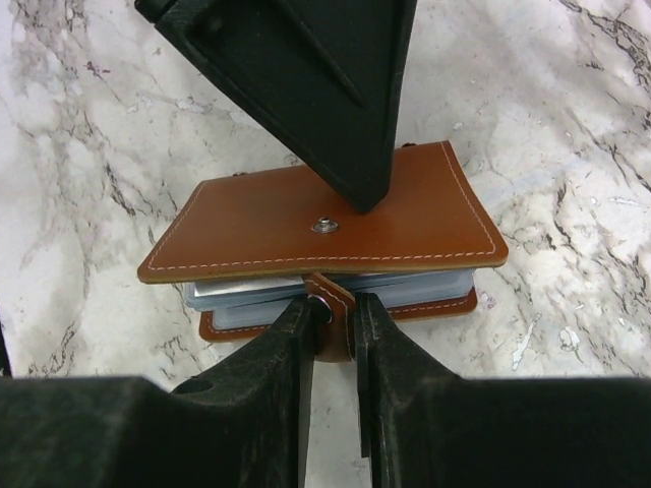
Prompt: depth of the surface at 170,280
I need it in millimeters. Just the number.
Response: 135

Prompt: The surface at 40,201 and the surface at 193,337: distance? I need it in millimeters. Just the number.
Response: 102

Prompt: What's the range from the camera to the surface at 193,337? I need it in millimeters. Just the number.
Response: 186

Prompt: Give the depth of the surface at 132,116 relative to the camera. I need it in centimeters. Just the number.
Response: 21.9

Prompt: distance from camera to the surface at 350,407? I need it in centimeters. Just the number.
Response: 16.9

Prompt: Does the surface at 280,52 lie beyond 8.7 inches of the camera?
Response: No.

